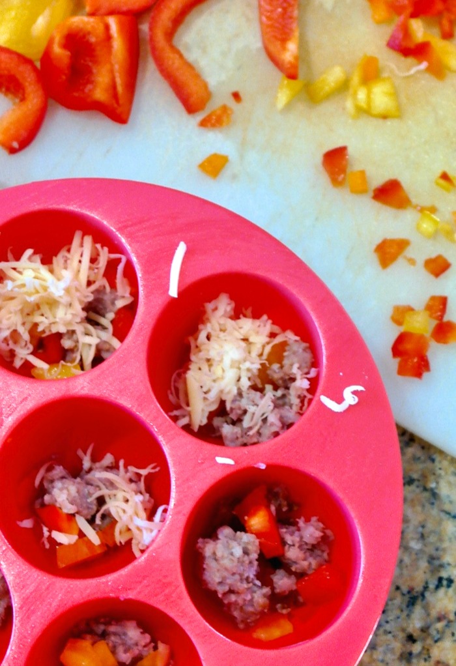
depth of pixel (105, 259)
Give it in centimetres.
Maybe 30.0cm.
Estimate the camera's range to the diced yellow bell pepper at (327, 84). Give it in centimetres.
It's roughly 33.4cm from the lens.
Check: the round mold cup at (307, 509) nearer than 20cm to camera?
No
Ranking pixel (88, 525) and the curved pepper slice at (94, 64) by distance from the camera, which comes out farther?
The curved pepper slice at (94, 64) is further away.
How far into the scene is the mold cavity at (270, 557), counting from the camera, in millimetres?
Its depth is about 286mm.
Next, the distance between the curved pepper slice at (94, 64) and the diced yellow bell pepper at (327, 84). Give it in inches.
Best guess: 3.0in.
